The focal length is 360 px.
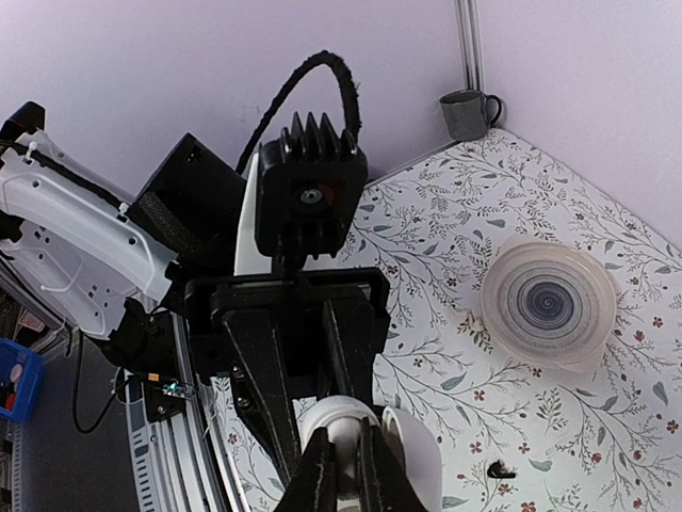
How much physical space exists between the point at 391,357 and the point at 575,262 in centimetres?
28.8

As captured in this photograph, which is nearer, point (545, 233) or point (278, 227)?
point (278, 227)

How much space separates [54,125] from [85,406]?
0.478m

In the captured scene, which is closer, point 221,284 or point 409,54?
point 221,284

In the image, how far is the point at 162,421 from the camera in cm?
45.1

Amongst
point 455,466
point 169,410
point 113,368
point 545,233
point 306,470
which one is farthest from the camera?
point 113,368

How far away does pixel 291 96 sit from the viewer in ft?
1.904

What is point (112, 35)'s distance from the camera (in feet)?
1.279

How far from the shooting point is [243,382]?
15.5 centimetres

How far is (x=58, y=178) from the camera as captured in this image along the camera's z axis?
0.217 meters

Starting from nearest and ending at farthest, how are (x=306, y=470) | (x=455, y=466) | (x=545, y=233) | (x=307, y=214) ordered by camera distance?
(x=306, y=470) → (x=307, y=214) → (x=455, y=466) → (x=545, y=233)

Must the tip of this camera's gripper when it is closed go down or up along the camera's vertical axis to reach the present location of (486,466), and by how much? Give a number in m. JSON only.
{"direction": "down", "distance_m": 0.174}

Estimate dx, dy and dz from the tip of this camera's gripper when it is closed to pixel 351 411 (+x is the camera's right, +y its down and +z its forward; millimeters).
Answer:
(1, -6, 7)

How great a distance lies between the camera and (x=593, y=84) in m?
0.431

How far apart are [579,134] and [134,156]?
753 mm

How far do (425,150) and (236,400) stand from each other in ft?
2.344

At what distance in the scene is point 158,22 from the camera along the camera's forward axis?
41.2 centimetres

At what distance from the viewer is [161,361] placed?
1.607 feet

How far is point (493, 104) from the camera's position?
65.8 centimetres

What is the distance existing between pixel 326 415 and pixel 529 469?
34.0 cm

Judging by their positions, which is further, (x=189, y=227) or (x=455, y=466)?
(x=455, y=466)

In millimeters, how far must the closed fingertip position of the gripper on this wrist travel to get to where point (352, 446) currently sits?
4

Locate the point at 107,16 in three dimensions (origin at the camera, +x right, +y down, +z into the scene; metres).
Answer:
(-0.338, -0.340, 0.368)

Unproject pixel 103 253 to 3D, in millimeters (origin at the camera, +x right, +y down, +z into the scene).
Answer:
(-183, 0, 238)

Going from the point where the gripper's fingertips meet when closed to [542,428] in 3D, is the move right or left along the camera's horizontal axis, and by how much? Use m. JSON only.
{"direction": "right", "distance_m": 0.220}

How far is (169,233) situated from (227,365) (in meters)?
0.090

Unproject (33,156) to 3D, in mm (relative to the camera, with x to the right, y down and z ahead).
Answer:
(-242, -76, 207)
